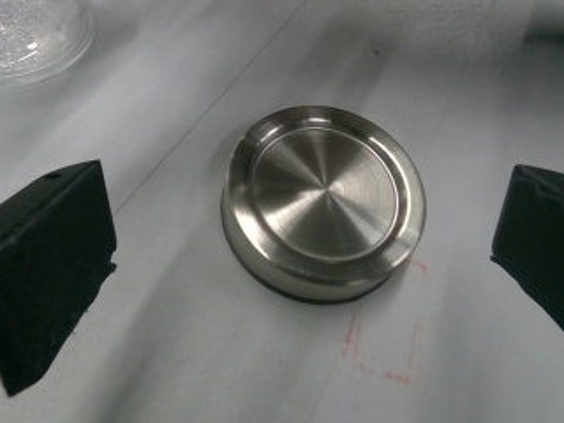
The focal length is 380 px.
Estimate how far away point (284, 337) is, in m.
0.128
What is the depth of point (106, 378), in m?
0.114
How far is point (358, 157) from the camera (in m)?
0.144
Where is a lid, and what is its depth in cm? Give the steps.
Pixel: (325, 200)
Opposite edges: (236, 148), (403, 259)
Apparent size = sqrt((403 - 236)^2 + (259 - 148)^2) = 201 px
Real size ≈ 7.0 cm
Depth = focal length * real size / apparent size = 380 * 7.0 / 201 = 13.2 cm
